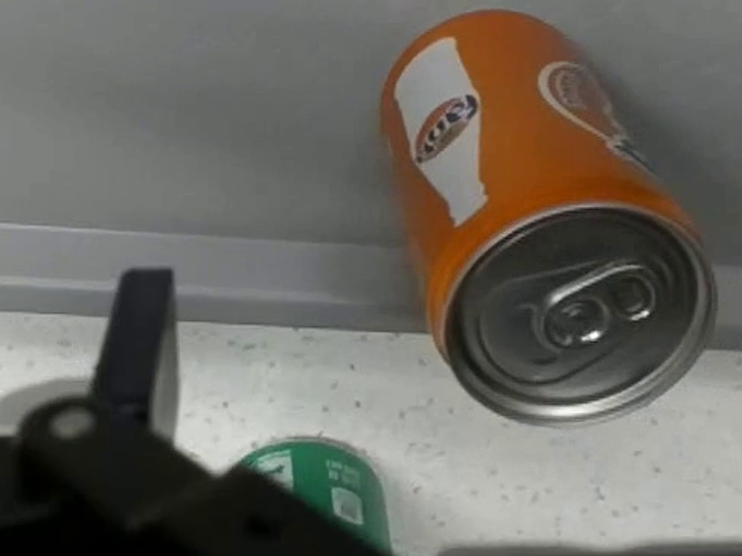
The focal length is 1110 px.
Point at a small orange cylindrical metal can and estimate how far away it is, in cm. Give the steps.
Position in the image: (556, 246)
Endpoints: (420, 291), (637, 152)
Apparent size = √((637 − 420)² + (291 − 152)²) = 258 px
Physical size ≈ 5.3 cm
Depth = focal length × physical size / apparent size = 1110 × 5.3 / 258 = 22.8 cm
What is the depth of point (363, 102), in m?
0.310
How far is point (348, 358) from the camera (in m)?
0.355
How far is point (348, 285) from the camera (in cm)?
33.0
